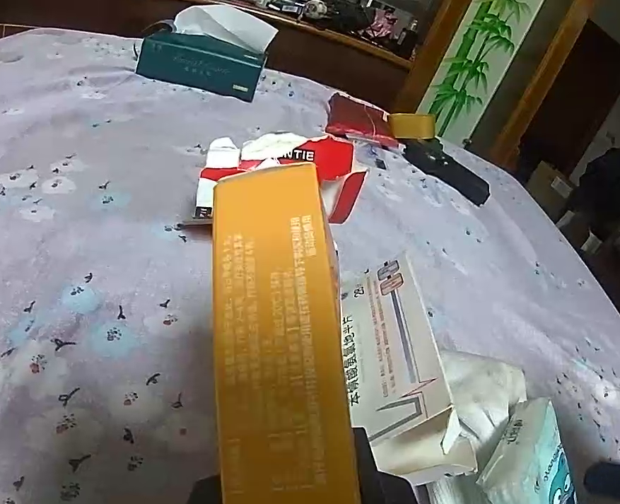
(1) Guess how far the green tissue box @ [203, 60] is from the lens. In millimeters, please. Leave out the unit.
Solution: 457
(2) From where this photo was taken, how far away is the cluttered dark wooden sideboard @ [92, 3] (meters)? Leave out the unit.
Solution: 0.696
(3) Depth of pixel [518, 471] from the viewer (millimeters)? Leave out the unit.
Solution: 123
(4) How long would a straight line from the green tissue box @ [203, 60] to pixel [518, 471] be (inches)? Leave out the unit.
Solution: 19.2
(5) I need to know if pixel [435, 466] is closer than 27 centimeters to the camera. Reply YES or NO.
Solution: YES
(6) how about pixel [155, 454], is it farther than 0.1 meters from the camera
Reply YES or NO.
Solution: YES
